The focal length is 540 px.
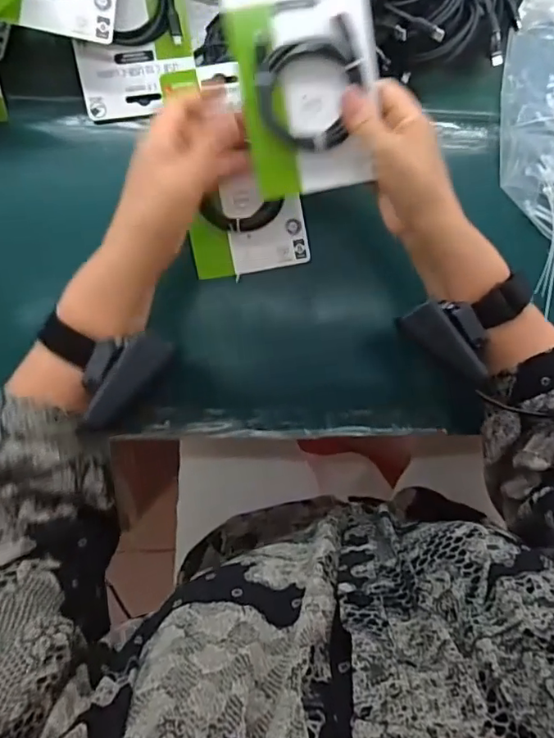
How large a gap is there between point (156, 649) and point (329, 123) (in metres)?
0.346

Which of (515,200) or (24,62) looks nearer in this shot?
(515,200)

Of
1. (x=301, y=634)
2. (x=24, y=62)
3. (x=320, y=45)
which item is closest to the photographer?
(x=301, y=634)

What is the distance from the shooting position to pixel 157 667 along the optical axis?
278 millimetres

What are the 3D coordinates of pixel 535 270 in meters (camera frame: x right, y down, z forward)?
(0.239, -0.091, 0.474)

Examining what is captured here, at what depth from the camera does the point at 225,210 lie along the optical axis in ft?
1.519

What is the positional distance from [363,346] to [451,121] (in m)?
0.233

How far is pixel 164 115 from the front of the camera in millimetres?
382

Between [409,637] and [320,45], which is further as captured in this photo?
[320,45]

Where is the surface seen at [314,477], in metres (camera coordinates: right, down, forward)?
(0.051, 0.137, 0.726)

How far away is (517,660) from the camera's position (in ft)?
0.799

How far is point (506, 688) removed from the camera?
22.9 centimetres

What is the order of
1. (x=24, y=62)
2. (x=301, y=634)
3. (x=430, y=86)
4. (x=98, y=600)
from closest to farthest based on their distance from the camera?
(x=301, y=634), (x=98, y=600), (x=430, y=86), (x=24, y=62)

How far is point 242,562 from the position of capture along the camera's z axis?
1.144ft

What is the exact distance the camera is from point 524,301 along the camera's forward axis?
1.211ft

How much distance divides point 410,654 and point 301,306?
30.4cm

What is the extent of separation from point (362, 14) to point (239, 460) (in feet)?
1.743

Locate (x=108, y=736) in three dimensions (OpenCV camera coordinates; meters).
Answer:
(-0.068, 0.149, 0.252)

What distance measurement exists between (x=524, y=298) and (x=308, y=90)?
220mm

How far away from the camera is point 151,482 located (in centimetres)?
87.7

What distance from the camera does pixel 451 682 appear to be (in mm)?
241

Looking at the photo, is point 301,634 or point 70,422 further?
point 70,422

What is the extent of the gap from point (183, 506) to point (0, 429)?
0.364 meters
